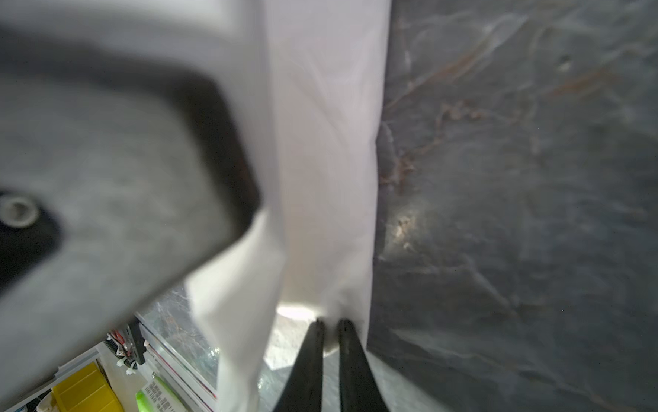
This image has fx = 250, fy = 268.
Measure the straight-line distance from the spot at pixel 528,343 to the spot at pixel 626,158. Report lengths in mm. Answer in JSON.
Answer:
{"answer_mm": 46}
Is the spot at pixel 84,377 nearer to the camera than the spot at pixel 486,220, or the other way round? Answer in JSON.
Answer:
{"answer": "spot at pixel 486,220"}
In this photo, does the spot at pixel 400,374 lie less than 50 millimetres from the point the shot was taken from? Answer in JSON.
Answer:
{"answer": false}
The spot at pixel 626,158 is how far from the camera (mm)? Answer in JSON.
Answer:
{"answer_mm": 45}
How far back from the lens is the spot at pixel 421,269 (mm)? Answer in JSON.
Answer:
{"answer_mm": 75}
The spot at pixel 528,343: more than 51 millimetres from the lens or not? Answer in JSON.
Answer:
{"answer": true}
